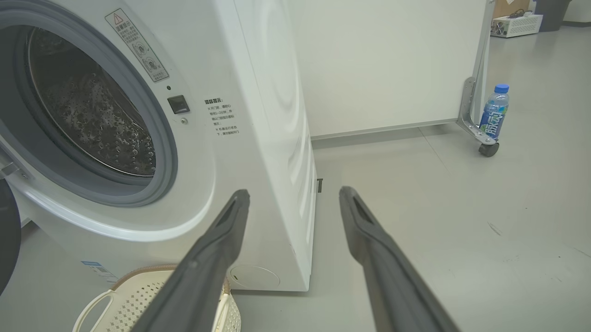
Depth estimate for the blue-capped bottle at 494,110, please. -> Depth: 70.2 centimetres.
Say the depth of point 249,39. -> It's about 26.0 centimetres away.
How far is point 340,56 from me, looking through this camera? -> 70.7 centimetres from the camera.
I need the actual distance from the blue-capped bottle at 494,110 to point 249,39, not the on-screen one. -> About 83.0 centimetres, straight-line.
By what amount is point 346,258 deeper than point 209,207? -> I'd say 19.8 centimetres.
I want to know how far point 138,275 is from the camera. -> Approximately 49.8 centimetres.
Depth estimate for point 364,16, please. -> 63.9 centimetres.
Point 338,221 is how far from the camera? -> It's about 65.8 centimetres away.
